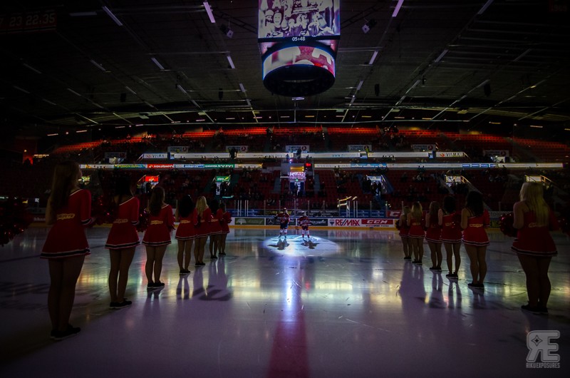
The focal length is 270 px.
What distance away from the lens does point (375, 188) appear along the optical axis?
2191 centimetres

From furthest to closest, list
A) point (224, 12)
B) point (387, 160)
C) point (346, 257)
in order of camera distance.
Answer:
point (387, 160)
point (224, 12)
point (346, 257)

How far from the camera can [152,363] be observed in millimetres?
2332

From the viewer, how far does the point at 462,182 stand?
76.8ft

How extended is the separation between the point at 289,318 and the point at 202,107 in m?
22.8

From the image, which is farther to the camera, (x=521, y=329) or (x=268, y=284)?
(x=268, y=284)

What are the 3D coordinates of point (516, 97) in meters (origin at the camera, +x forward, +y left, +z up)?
(20.38, -17.69, 7.01)

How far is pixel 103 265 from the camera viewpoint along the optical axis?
656 cm

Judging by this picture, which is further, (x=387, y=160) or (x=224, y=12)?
(x=387, y=160)

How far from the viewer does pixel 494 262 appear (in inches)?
294

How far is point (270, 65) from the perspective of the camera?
8.54m

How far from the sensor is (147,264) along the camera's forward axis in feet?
15.4

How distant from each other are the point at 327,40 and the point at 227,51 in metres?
8.32

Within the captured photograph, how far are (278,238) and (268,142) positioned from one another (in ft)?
57.8

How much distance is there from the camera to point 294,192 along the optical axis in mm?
22172

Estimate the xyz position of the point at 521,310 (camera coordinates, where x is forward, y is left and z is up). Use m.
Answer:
(3.68, -3.28, -1.68)

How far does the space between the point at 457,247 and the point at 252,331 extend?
4968 mm

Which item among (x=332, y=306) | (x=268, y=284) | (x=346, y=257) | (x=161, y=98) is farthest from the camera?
(x=161, y=98)

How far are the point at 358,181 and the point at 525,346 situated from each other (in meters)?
22.1

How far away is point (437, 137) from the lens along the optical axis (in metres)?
28.0

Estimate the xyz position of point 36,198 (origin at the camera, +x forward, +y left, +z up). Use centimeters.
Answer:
(2078, 1938, -75)

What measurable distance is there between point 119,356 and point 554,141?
36731 mm

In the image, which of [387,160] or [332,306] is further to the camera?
[387,160]
